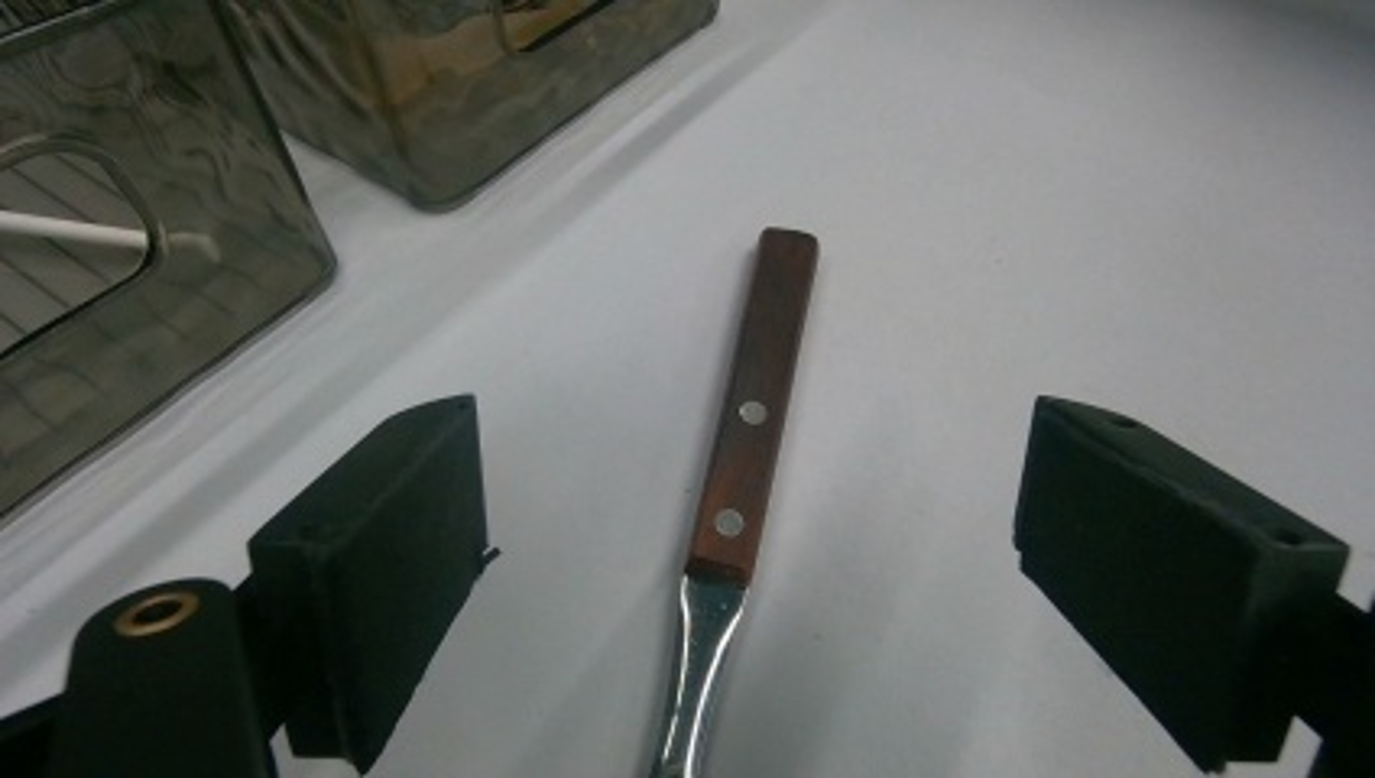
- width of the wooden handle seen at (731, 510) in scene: 1.4 cm.
